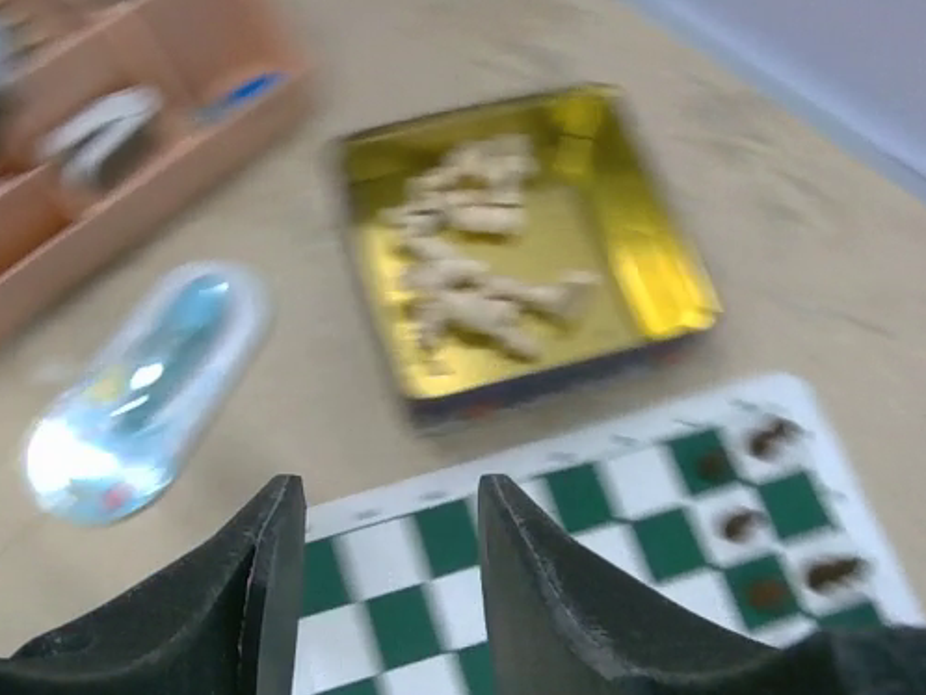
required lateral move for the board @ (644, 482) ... right
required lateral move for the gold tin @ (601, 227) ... right
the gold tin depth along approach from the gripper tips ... 12.4 in
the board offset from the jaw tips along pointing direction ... 6.4 in
